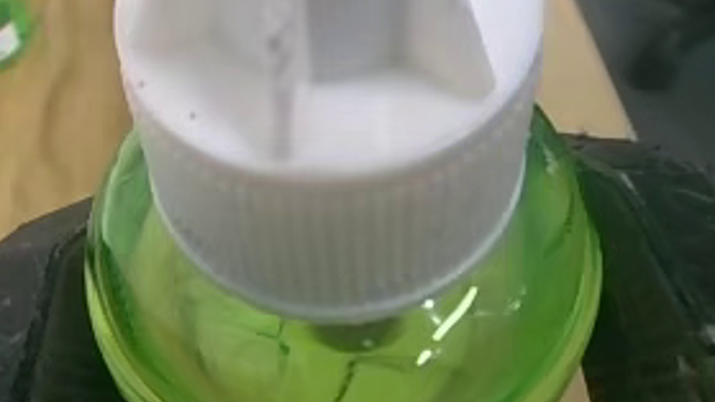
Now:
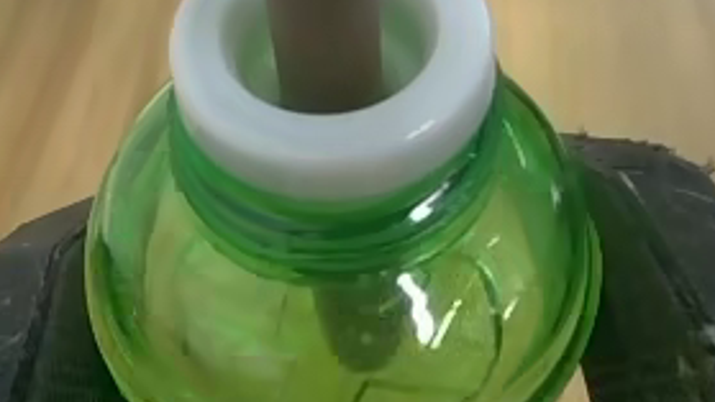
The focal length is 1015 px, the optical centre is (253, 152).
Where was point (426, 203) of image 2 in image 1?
moved
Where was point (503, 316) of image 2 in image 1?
moved
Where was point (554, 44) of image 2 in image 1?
hidden
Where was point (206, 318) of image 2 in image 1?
moved
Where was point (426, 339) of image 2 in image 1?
moved
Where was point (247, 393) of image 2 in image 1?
moved
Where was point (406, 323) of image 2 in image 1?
moved
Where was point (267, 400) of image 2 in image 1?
moved
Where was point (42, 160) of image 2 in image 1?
out of view
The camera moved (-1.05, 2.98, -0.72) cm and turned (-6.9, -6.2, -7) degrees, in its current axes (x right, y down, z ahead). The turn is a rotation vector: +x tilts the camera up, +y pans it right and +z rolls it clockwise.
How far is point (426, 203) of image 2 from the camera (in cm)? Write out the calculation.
Match in image 1: it moved, so can't triangulate
Depth by eye ≈ 7.3 cm
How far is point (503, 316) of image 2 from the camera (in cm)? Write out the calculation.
Match in image 1: it moved, so can't triangulate
Depth by eye ≈ 7.7 cm
